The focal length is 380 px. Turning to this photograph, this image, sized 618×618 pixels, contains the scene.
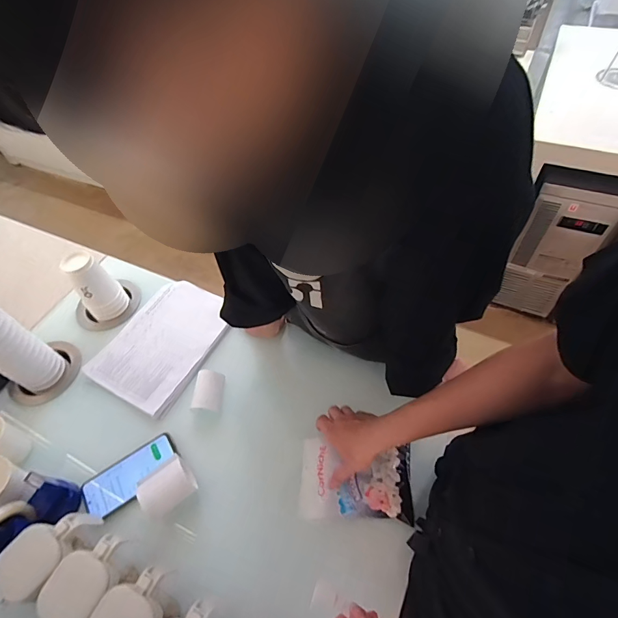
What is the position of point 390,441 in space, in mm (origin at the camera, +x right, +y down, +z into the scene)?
(112, 181, 522)

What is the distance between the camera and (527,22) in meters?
1.28

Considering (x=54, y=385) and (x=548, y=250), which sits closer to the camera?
(x=54, y=385)

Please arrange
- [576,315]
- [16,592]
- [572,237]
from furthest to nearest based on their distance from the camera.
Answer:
[572,237] → [16,592] → [576,315]

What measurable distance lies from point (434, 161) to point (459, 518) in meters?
0.37

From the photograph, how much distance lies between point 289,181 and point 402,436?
36.1 centimetres

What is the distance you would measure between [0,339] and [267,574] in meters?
0.63

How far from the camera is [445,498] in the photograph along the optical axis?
468 millimetres

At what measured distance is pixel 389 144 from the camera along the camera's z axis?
0.40 meters

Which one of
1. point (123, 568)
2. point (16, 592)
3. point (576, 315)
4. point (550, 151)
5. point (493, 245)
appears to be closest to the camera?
point (576, 315)

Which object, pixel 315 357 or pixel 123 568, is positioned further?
pixel 315 357

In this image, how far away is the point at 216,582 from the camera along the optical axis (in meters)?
0.65

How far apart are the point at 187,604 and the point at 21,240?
96.2 centimetres

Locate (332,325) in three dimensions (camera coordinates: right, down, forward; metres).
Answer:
(0.035, 0.025, 0.584)

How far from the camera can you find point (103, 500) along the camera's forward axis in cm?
64.3

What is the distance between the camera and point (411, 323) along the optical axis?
1.781ft

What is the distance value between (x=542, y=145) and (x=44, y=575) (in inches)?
57.82

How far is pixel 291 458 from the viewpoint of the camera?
786 mm

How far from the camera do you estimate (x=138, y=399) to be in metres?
0.75

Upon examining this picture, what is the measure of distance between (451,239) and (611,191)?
3.365ft

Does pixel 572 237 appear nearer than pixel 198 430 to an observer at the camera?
No

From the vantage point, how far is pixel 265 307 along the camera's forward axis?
2.168ft

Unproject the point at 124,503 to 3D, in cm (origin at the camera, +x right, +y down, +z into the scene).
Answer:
(-31.4, 33.2, 64.9)
